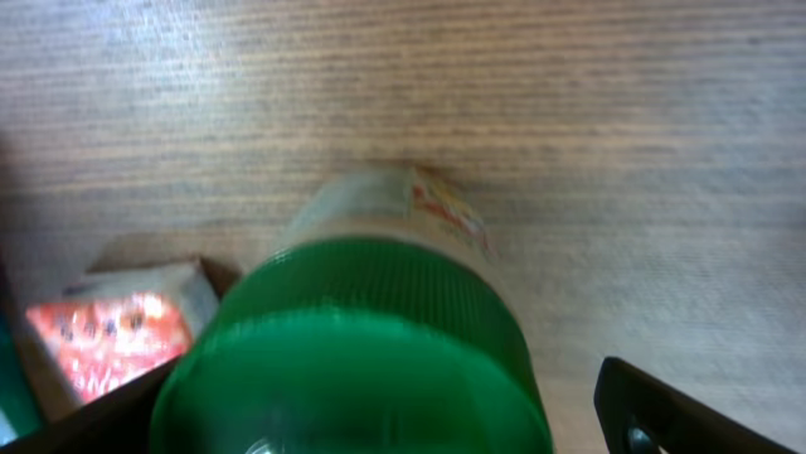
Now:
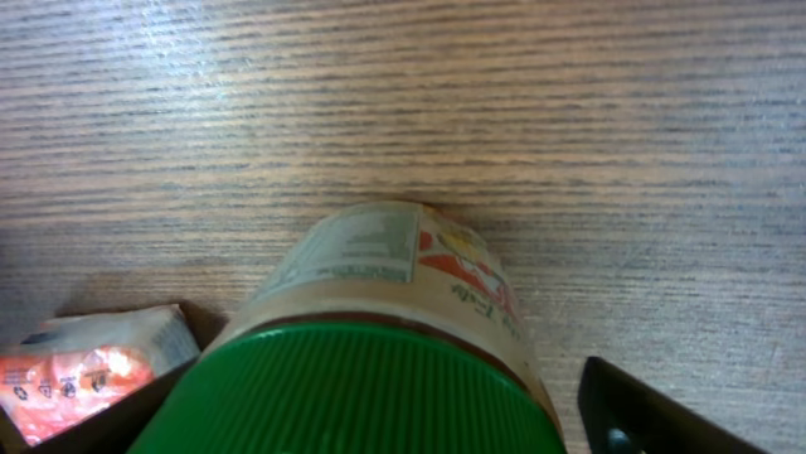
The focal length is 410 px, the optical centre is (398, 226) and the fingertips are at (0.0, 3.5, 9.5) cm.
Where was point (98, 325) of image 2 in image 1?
[130, 278]
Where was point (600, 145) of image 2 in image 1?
[566, 117]
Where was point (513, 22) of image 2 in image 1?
[492, 10]
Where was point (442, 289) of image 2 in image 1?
[431, 225]
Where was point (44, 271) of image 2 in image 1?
[77, 233]
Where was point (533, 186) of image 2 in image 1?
[510, 153]
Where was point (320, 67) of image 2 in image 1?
[327, 49]
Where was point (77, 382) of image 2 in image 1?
[117, 324]
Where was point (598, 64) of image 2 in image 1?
[565, 47]
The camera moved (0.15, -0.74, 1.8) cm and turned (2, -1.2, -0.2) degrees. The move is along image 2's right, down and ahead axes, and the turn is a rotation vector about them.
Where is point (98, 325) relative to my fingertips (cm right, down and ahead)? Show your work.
Match in image 1: (130, 278)
Lens distortion: small
Without the rotation = (130, 278) rotated by (-2, 1.2, 0.2) degrees = (141, 291)
Shift in x = 141 - 98 = 43 px
Pixels from centre = 141 - 398 = -257 px
Depth = (focal length · move right - pixels from centre · move ahead) / shift = (410 · 0.15 - (-257) · 1.8) / 43 = (61.5 - (-462.6)) / 43 = 524.1 / 43 = 12.2 cm
Right of the camera ≈ -9.1 cm
Down from the camera ≈ 3.0 cm
From the fingertips = (right, down, depth) - fingertips = (-9.1, 3.0, 12.2) - (0.0, 3.5, 9.5) = (-9.1, -0.5, 2.7) cm
Is that point where the fingertips would close? no
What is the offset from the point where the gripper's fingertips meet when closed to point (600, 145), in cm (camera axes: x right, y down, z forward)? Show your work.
Match in image 1: (566, 117)
Lens distortion: small
Without the rotation = (566, 117) rotated by (-2, 1.2, 0.2) degrees = (575, 132)
Shift in x = 575 - 600 = -25 px
Pixels from centre = 575 - 398 = 177 px
Depth = (focal length · move right - pixels from centre · move ahead) / shift = (410 · 0.15 - 177 · 1.8) / (-25) = (61.5 - 318.6) / (-25) = -257.1 / (-25) = 10.3 cm
Right of the camera = (x - centre x) · depth / focal length = (600 - 398) · 10.3 / 410 = 5.1 cm
Down from the camera = (y - centre y) · depth / focal length = (145 - 226) · 10.3 / 410 = -2.0 cm
From the fingertips = (right, down, depth) - fingertips = (5.1, -2.0, 10.3) - (0.0, 3.5, 9.5) = (5.1, -5.5, 0.8) cm
Is that point where the fingertips would close? no
